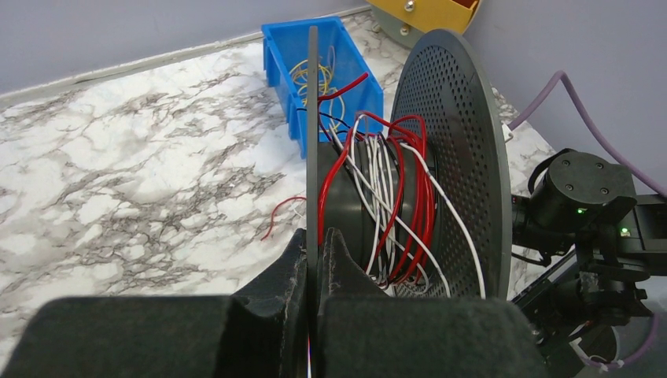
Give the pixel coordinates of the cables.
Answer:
(396, 197)

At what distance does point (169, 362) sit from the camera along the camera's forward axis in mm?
30

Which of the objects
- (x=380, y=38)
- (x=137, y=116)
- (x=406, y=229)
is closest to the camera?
(x=406, y=229)

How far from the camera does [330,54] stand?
0.688 meters

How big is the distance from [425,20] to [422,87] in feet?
1.922

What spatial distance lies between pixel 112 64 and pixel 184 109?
174 mm

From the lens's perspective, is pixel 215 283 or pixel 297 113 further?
pixel 297 113

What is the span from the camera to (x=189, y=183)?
0.561 meters

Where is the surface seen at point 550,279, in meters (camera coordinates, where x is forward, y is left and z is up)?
(0.585, -0.370, -0.150)

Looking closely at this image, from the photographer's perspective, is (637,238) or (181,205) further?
(181,205)

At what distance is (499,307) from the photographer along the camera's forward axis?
0.113 ft

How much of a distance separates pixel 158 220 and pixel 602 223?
0.567m

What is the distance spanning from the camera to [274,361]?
55 mm

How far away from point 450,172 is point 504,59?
31.42 inches

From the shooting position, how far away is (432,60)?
0.572ft

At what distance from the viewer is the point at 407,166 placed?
17.1cm

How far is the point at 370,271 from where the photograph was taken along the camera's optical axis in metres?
0.166

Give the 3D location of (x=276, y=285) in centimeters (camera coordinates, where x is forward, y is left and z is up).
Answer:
(8.5, 1.5, -2.3)
